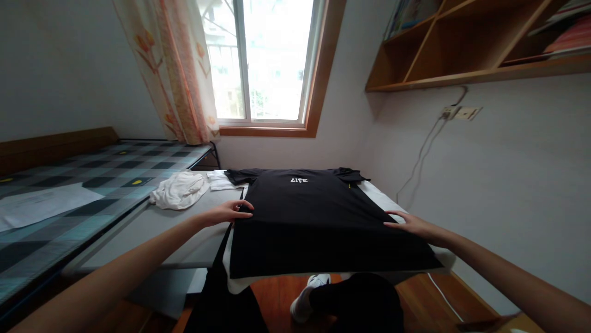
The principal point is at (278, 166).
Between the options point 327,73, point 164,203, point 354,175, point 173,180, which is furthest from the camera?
point 327,73

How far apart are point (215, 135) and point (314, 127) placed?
0.892 meters

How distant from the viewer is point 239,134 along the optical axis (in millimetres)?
1317

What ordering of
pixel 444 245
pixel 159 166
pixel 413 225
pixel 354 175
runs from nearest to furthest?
pixel 444 245, pixel 413 225, pixel 354 175, pixel 159 166

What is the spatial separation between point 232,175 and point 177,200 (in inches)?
9.10

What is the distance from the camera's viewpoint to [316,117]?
1.242 m

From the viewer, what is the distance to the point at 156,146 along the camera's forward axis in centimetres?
120.8

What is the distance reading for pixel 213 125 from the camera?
4.141 ft

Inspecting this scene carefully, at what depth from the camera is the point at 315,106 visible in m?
1.193

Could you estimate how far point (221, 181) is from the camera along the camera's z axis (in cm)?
60.6

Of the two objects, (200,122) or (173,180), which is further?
(200,122)

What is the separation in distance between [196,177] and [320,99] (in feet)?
3.781

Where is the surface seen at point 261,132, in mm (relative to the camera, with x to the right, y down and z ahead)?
(-152, -413, 1319)

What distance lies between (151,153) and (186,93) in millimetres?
618

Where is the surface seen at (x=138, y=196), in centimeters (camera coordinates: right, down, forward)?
(-61.4, 17.1, 64.2)

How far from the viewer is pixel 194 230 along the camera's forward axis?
31.3 centimetres

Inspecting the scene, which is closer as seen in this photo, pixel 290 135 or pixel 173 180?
pixel 173 180

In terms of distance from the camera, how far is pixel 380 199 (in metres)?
0.520

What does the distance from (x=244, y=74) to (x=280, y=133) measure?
0.626 metres

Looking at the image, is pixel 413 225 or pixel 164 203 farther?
pixel 164 203

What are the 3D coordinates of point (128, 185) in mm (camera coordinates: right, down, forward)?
(-754, 122, 737)

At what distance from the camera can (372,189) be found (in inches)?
22.45

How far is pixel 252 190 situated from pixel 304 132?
101.8 centimetres
